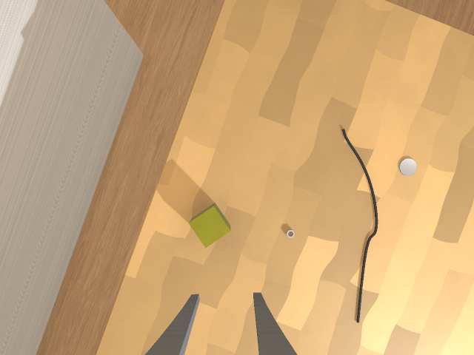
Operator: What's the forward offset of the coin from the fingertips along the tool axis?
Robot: 23 cm
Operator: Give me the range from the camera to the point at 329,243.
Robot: 37 cm
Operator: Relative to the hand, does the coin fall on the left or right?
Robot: Right
